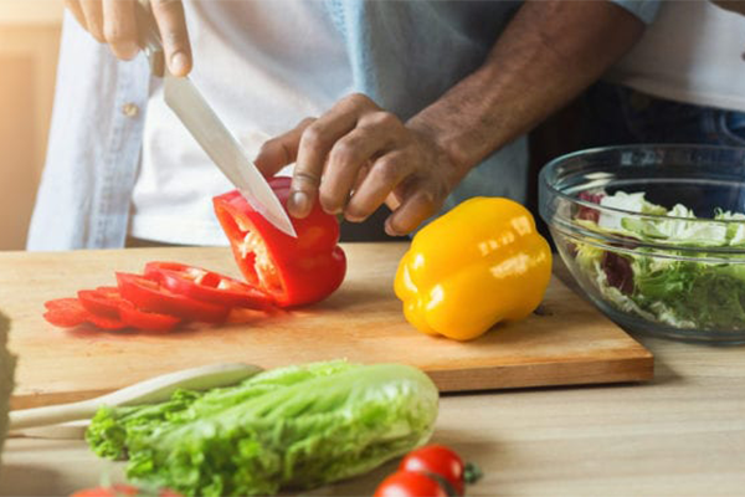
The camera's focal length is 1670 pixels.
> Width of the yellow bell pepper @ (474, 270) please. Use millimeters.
93 millimeters
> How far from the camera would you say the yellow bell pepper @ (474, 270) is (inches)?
Estimated at 39.4 inches.
